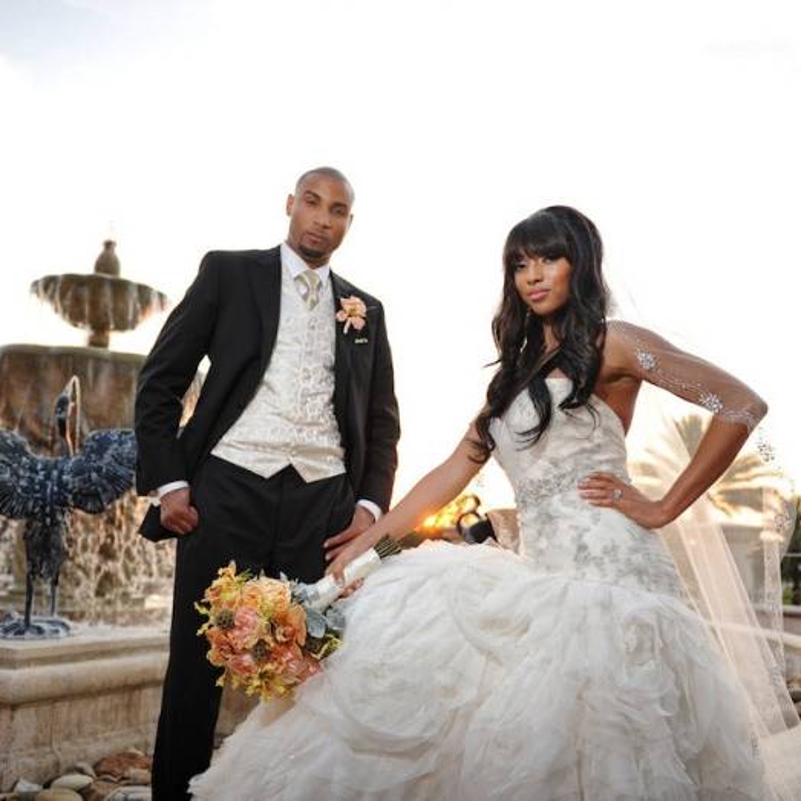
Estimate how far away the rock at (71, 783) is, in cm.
368.9
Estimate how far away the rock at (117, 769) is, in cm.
407.0
